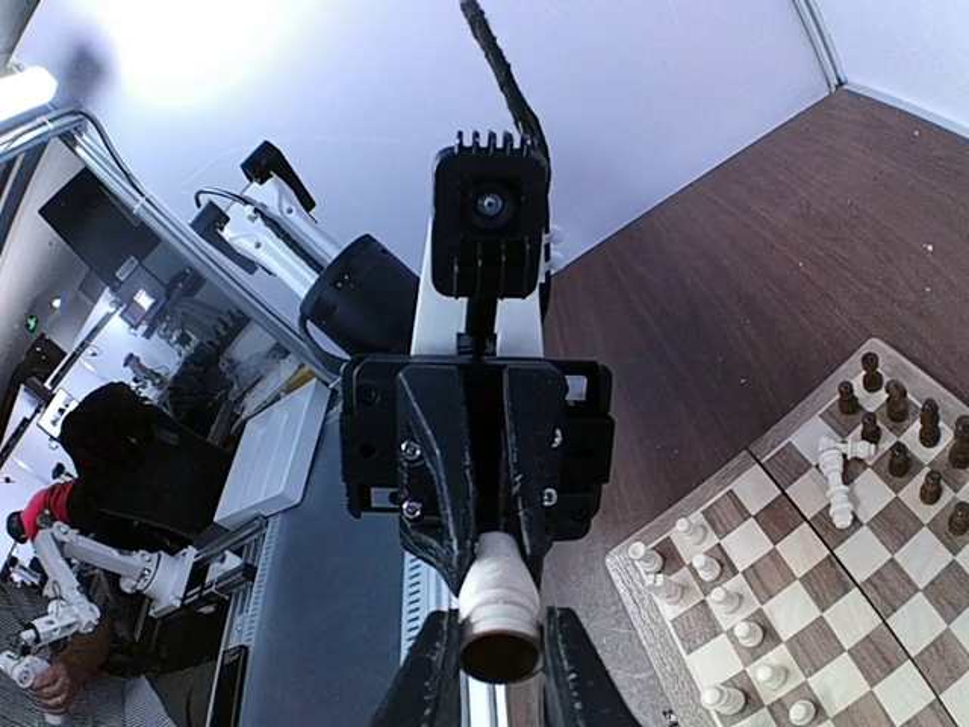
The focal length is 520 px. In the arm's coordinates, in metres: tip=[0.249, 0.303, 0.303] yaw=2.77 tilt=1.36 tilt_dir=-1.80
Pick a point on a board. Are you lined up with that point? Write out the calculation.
Board: at (859, 606)
Where the gripper would land if it went straight down: (500, 635)
Gap right in the image ~ 0.084 m
Gap up in the image ~ 0.052 m
Image right, in the arm's axes = (cos(yaw), sin(yaw)) = (cos(2.77), sin(2.77)) = (-0.932, 0.363)
Image up, in the arm's axes = (-sin(yaw), cos(yaw)) = (-0.363, -0.932)
Move = gap right * image right + gap up * image up = 0.084 * (-0.932, 0.363) + 0.052 * (-0.363, -0.932) = (-0.097, -0.018) m
Goal = tip + move = (0.249, 0.303) + (-0.097, -0.018) = (0.152, 0.285) m
Distance to move = sqrt((-0.097)**2 + (-0.018)**2) = 0.099 m
Lined up (within 0.02 m)? 0.099 >= 0.02, so no
